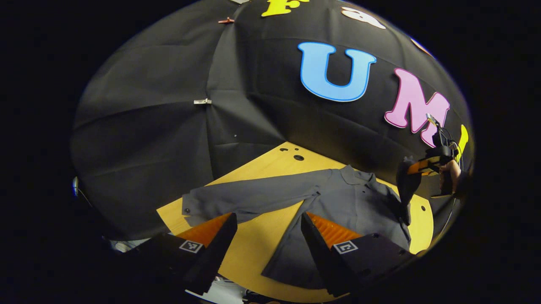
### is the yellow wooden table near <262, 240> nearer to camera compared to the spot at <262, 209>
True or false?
true

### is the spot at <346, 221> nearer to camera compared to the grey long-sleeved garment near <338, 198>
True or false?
true

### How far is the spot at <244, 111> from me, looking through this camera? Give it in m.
0.716 m

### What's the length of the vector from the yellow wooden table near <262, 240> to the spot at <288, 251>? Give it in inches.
2.7 in

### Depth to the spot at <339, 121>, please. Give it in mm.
529 mm

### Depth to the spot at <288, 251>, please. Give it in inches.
8.9 in

